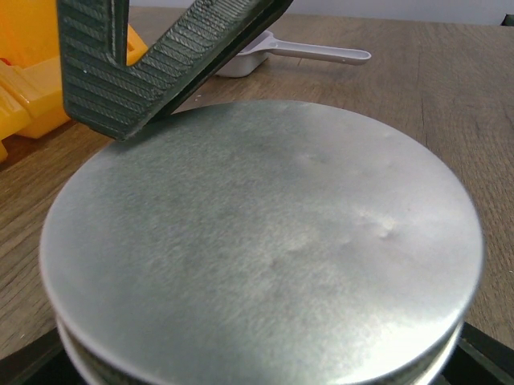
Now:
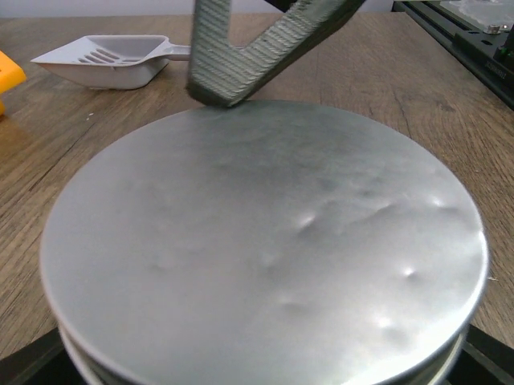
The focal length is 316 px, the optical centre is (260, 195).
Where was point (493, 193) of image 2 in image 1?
out of view
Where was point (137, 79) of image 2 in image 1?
[241, 68]
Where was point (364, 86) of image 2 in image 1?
[469, 100]
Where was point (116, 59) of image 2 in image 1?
hidden
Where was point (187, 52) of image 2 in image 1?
[291, 48]
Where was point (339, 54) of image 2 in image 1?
[442, 65]
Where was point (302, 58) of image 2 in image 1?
[402, 66]
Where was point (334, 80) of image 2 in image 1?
[436, 91]
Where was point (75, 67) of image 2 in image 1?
hidden
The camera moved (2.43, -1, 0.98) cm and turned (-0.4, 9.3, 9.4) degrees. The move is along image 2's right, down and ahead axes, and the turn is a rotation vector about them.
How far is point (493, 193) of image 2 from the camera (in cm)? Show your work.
Match in image 1: out of view, so can't triangulate
Depth ≈ 15.7 cm
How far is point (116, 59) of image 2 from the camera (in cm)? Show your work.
Match in image 1: hidden, so can't triangulate
Depth ≈ 32.7 cm
